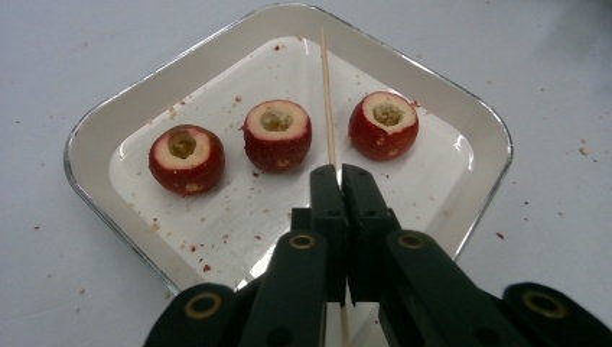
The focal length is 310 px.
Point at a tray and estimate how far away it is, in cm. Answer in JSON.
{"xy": [205, 236], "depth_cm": 12.4}
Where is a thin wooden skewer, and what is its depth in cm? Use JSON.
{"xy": [324, 39], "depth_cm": 18.1}
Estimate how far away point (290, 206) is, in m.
0.133
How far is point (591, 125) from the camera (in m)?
0.174
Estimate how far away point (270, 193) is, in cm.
13.5
